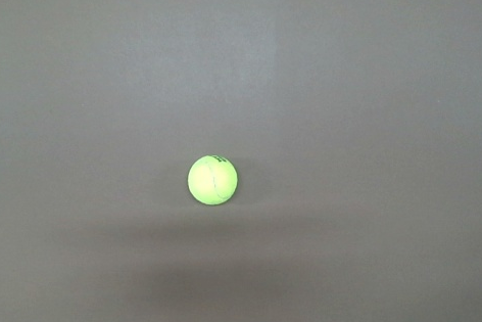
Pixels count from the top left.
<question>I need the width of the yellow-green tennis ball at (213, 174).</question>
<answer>Around 6.5 cm across.</answer>
